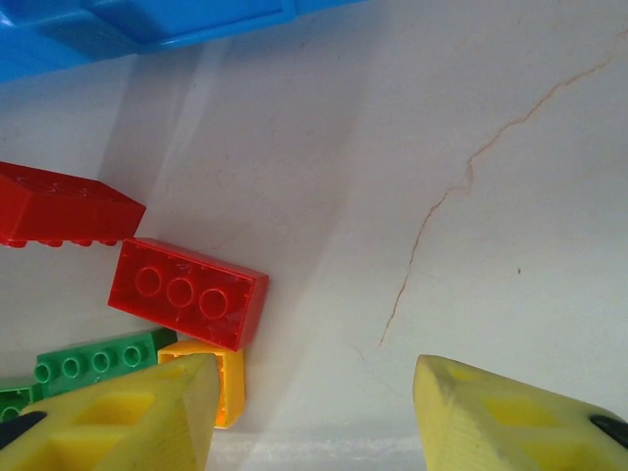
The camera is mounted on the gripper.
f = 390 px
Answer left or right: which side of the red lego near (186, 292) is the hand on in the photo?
right
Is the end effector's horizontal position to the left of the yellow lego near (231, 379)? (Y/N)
N
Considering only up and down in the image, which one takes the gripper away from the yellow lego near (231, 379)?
up
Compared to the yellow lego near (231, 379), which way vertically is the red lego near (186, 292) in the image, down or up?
up
